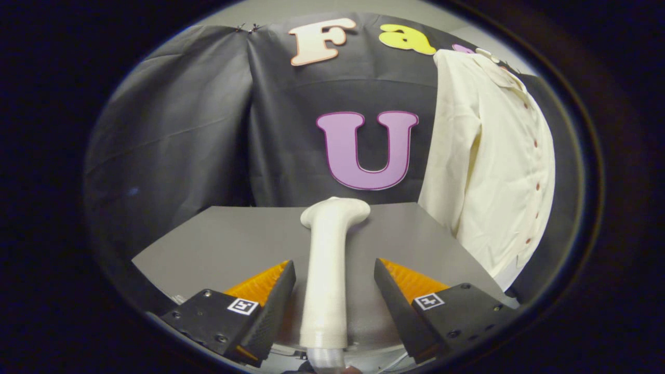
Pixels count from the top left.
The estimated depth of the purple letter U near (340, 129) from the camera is 50.5 cm.
